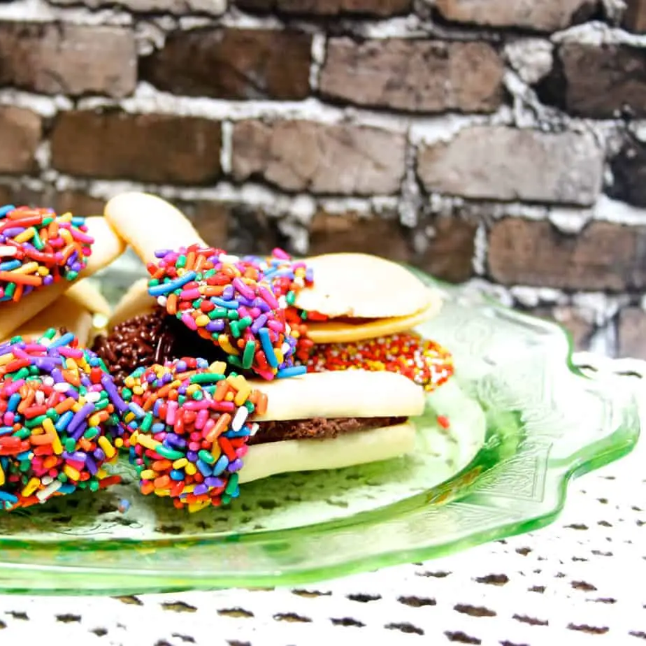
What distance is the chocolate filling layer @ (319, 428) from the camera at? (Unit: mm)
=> About 300 mm.
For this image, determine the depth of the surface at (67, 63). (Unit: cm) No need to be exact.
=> About 43 cm.
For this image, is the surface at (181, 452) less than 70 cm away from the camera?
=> Yes.
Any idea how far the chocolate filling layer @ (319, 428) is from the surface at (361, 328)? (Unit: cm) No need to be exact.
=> About 3 cm.
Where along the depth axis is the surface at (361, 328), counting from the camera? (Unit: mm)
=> About 320 mm.
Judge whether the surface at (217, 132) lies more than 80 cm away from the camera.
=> No.
